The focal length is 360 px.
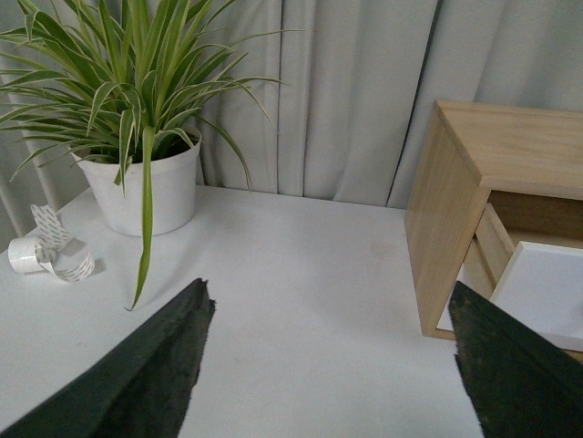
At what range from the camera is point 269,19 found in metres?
0.509

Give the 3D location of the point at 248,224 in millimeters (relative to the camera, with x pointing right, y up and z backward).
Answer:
(-73, -1, -616)

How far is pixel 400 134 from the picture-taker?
589 mm

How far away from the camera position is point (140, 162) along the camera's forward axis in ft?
1.534

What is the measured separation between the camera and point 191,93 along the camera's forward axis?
0.445m

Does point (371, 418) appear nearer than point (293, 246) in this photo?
Yes

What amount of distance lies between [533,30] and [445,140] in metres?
0.220

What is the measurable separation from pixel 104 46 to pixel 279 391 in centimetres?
46.3

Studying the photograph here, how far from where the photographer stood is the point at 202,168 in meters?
0.708

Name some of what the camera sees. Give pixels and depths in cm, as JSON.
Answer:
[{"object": "white table", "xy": [301, 275], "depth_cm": 52.1}, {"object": "white pot", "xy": [174, 196], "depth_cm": 55.0}, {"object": "white panel", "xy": [546, 287], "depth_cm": 26.4}]

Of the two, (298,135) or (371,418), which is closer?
(371,418)

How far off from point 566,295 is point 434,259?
16.5cm

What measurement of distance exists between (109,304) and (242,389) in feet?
0.676

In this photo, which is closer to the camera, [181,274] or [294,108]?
[181,274]

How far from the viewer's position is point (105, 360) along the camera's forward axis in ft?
0.224

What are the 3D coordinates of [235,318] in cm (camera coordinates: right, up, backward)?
(-6.9, -11.6, -44.7)

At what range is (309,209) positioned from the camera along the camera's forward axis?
67.2 centimetres

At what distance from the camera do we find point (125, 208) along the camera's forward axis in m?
0.524
